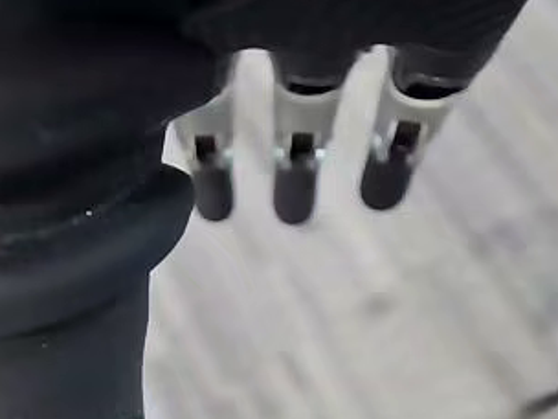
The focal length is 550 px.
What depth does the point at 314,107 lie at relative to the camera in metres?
0.127

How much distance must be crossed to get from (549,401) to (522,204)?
196 millimetres

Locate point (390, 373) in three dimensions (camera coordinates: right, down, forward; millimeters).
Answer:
(121, 178, 587)

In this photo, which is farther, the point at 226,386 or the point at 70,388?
the point at 226,386

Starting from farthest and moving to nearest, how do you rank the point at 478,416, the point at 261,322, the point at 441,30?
the point at 261,322, the point at 478,416, the point at 441,30

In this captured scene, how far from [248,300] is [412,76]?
0.590 m

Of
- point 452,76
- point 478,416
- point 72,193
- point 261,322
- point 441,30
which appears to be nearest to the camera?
point 72,193

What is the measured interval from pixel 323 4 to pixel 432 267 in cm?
55.0

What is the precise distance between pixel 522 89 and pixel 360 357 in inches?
12.90

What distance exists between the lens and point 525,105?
593mm

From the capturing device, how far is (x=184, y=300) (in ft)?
2.370

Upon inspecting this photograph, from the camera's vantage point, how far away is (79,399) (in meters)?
0.072

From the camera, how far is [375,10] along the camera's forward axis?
0.077 metres

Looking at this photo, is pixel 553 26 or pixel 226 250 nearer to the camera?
pixel 553 26

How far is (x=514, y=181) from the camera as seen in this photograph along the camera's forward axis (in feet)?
1.900

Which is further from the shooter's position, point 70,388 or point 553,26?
point 553,26

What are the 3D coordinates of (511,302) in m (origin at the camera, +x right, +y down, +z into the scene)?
(0.233, 0.093, 0.554)

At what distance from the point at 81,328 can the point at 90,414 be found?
0.015m

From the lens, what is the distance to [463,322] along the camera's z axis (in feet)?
1.864

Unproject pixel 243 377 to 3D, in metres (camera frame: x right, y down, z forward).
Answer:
(-0.044, 0.206, 0.664)

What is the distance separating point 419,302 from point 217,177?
48.3 cm

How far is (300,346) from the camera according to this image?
63.9 centimetres

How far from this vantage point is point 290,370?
0.638m
